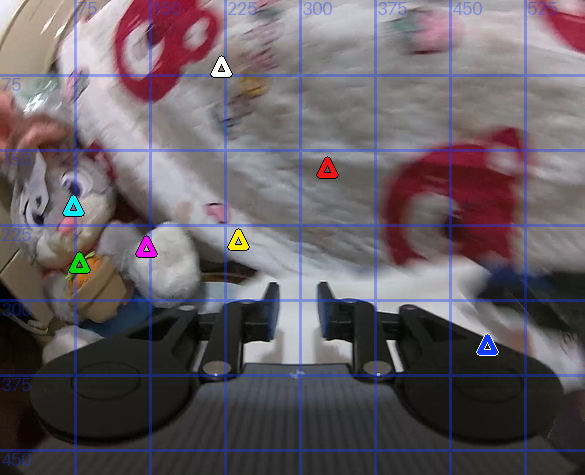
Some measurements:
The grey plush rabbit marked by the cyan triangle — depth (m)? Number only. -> 0.314
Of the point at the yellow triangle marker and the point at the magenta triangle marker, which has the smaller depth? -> point at the magenta triangle marker
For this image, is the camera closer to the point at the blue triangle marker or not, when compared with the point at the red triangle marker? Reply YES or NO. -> YES.
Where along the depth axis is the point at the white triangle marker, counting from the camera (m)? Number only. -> 0.303
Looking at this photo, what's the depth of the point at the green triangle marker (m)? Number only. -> 0.310
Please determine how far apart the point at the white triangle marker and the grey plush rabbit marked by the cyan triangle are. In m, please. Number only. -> 0.298
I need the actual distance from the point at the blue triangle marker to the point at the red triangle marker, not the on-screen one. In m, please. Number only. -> 0.309
